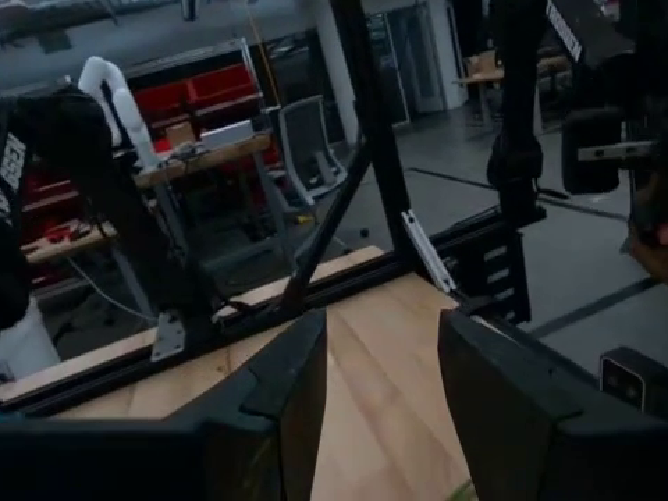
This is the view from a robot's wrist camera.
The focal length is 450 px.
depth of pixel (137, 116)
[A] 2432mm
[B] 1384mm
A
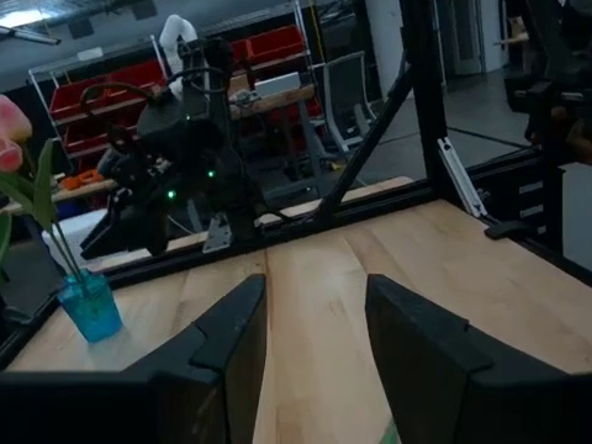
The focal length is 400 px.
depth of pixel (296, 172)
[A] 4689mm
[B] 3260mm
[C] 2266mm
B
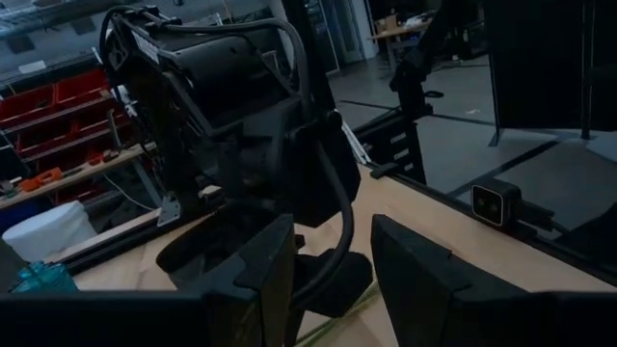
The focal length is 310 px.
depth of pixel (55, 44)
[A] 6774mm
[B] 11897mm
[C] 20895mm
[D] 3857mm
D
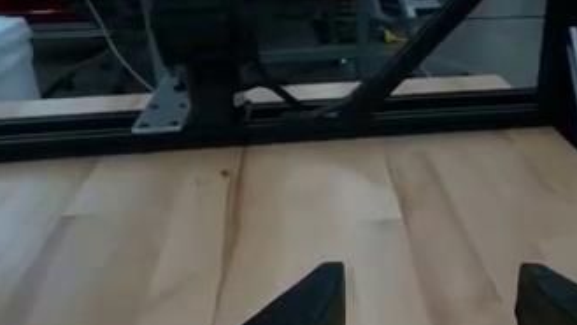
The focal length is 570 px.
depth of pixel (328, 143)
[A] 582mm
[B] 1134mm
A
